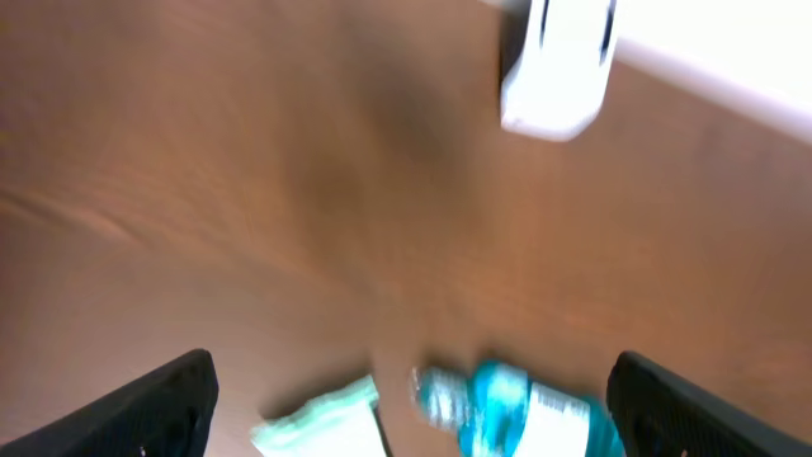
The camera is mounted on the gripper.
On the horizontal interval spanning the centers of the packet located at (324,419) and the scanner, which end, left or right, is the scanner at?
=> Right.
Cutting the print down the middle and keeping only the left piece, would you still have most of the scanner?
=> No.
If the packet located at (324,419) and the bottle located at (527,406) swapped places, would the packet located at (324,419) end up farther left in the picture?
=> No.
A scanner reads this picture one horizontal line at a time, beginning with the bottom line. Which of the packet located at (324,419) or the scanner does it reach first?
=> The packet.
